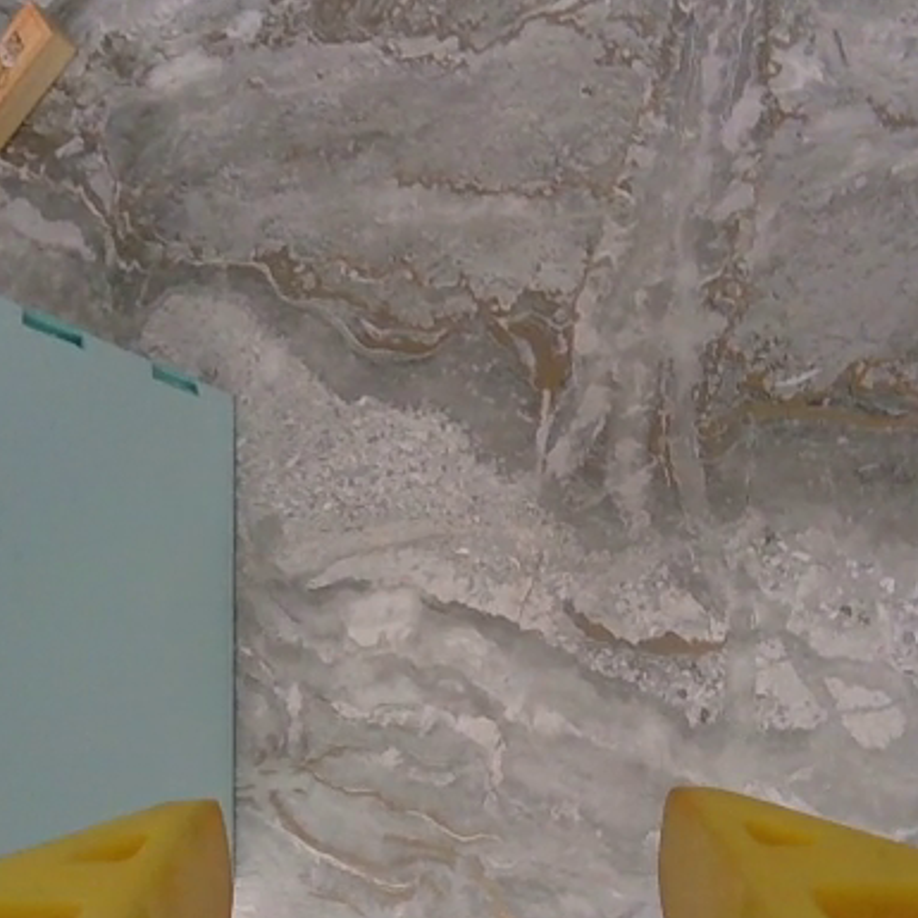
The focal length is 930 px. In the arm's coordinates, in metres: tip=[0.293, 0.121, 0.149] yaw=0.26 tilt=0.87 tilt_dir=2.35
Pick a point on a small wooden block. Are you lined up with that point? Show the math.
Small wooden block: at (15, 75)
Spot straight below the gripper: (754, 787)
Gap right in the picture ~ -0.261 m
Gap up in the picture ~ 0.284 m
Picture right, in the arm's axes = (cos(yaw), sin(yaw)) = (cos(0.26), sin(0.26)) = (0.966, 0.257)
Picture up, in the arm's axes = (-sin(yaw), cos(yaw)) = (-0.257, 0.966)
Move = gap right * picture right + gap up * picture up = -0.261 * (0.966, 0.257) + 0.284 * (-0.257, 0.966) = (-0.325, 0.207) m
New position = tip + move = (0.293, 0.121) + (-0.325, 0.207) = (-0.032, 0.328) m
Distance to move = sqrt((-0.325)**2 + 0.207**2) = 0.385 m
Lined up (within 0.02 m)? 0.385 >= 0.02, so no
